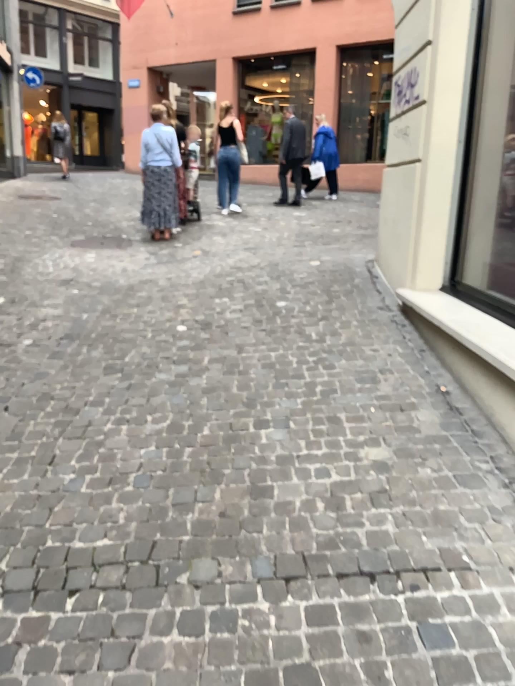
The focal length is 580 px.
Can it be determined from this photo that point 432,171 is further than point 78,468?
Yes

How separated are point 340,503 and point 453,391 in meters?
1.14

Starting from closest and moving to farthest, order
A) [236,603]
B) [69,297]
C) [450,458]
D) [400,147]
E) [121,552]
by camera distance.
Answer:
[236,603], [121,552], [450,458], [400,147], [69,297]

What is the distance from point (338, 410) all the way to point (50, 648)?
5.47 feet

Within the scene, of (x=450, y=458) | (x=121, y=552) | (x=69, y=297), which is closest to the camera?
(x=121, y=552)

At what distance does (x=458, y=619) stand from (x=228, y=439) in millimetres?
1253

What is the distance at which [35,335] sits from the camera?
13.2 ft

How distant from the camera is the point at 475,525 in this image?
203 centimetres

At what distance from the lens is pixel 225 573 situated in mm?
1847

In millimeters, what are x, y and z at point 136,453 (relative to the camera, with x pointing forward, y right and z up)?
(2543, -529, -520)

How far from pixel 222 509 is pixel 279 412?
78 centimetres

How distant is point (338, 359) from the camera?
3434 millimetres

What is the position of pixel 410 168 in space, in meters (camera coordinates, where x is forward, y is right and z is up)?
(4.23, 1.13, 1.23)

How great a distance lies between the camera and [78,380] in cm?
330

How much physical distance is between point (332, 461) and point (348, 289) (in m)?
2.52

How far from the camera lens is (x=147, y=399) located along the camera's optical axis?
3043 mm

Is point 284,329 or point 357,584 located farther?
point 284,329

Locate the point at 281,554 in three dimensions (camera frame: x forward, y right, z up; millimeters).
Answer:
(1923, 84, -734)

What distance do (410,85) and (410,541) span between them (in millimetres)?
3410

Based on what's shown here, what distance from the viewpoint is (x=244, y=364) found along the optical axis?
3.41 metres

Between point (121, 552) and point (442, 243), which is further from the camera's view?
point (442, 243)

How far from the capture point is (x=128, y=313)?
444 cm

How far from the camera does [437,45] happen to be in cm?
380
